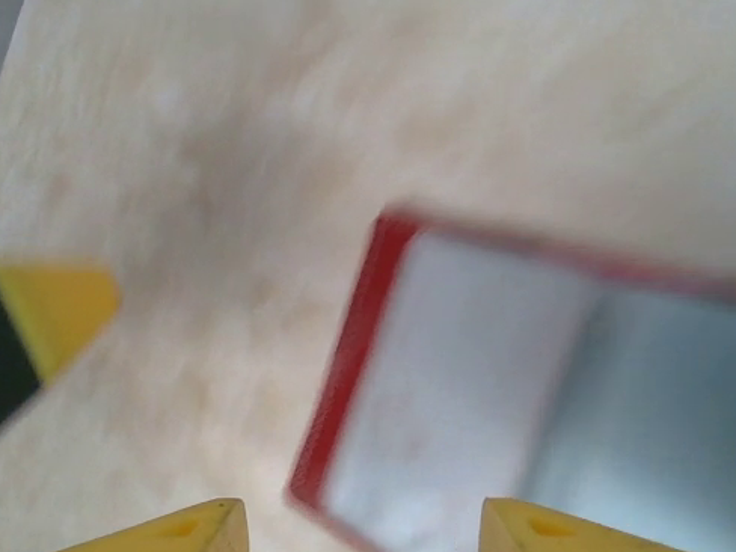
- Estimate depth: point x=619, y=349.
- 146 millimetres
- Can you see whether point x=121, y=347 or point x=322, y=496 is farther from the camera?
- point x=121, y=347
- From the camera's point of view, how much farther is point x=239, y=466 than point x=545, y=318?
- 69 millimetres
- Camera distance of point x=474, y=320?
- 169 millimetres
- How far away from the viewer does point x=614, y=266 sit?
- 161 millimetres
- how far apart point x=545, y=318 and point x=474, y=320
- 21 millimetres
